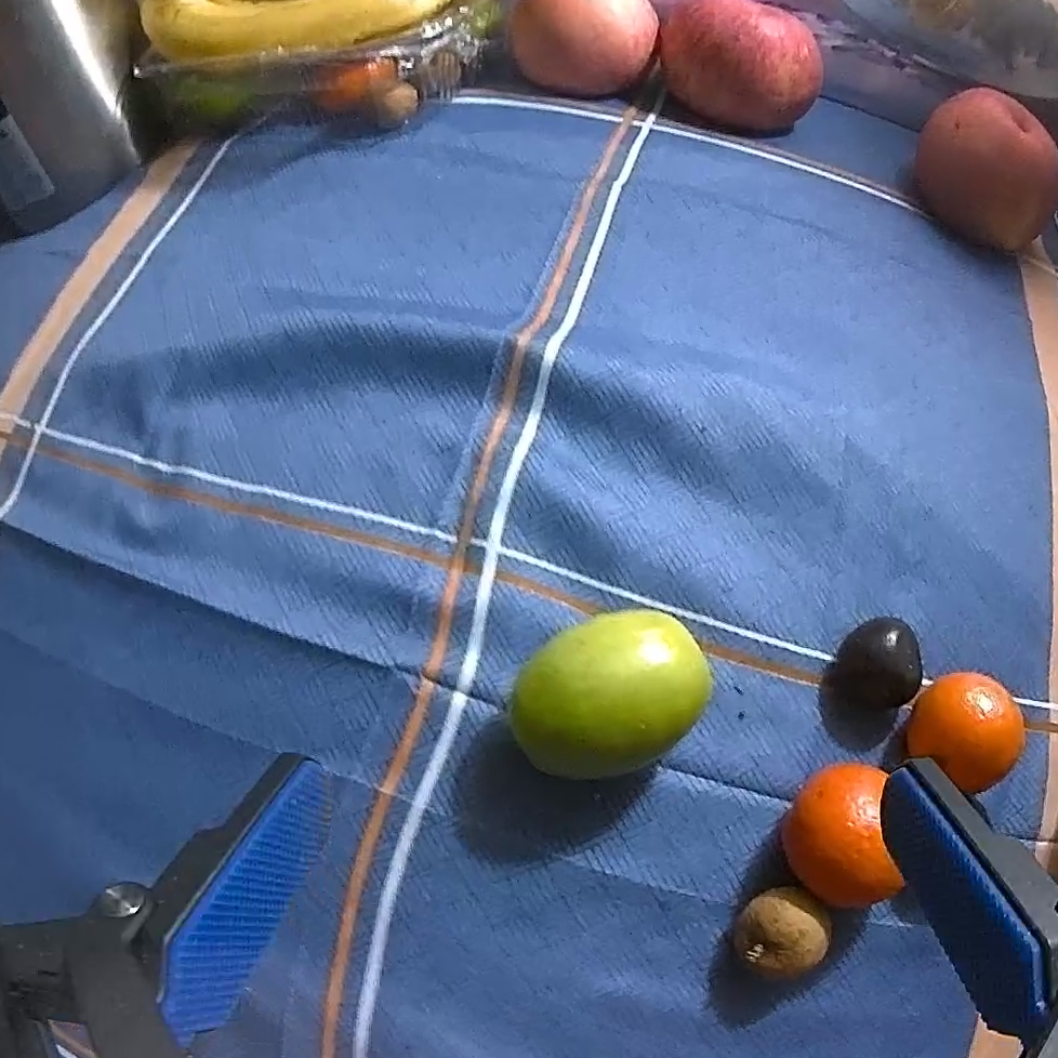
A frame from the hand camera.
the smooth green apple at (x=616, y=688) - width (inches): 2.0
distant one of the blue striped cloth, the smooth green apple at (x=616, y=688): blue striped cloth
